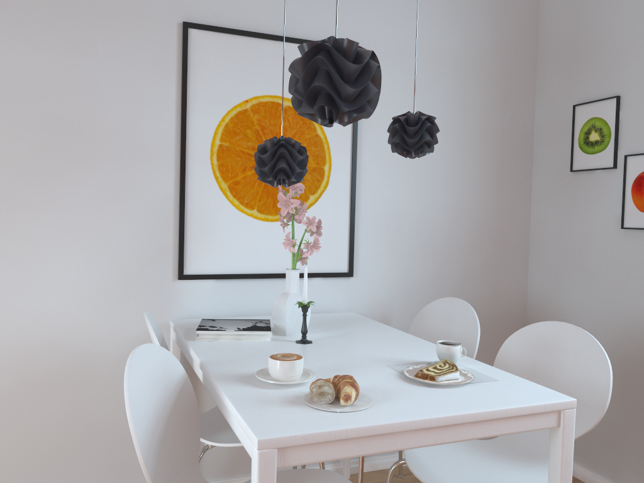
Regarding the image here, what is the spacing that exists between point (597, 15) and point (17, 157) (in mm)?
2589

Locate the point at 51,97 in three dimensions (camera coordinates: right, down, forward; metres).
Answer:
(-0.96, -0.52, 2.11)

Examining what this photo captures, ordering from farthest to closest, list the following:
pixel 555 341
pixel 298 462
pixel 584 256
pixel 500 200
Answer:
pixel 500 200
pixel 584 256
pixel 555 341
pixel 298 462

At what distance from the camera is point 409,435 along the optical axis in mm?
1233

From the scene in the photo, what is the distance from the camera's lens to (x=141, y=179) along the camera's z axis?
7.36 feet

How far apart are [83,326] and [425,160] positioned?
67.3 inches

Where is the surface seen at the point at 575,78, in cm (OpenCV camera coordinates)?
(131, -76, 270)

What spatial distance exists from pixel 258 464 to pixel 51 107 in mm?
1630

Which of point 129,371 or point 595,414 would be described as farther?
point 595,414

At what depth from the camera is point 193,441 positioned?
5.09 ft

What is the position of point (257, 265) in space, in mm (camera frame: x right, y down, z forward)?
(-208, 130, 2424)

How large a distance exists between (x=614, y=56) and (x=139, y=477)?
275 centimetres

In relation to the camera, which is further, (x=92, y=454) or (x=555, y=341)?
(x=92, y=454)

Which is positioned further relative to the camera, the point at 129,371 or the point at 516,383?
the point at 516,383

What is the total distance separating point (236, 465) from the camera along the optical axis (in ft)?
8.00

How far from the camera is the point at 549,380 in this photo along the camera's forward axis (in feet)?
6.19

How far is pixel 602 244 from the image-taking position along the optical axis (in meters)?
2.55

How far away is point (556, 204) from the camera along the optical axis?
110 inches

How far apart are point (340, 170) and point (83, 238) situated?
1.13m

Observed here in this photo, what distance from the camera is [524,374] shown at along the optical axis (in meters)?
1.96

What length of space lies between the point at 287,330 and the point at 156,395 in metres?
0.68

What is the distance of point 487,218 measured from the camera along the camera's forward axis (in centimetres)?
287

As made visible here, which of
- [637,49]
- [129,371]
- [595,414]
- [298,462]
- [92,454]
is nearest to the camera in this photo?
[298,462]
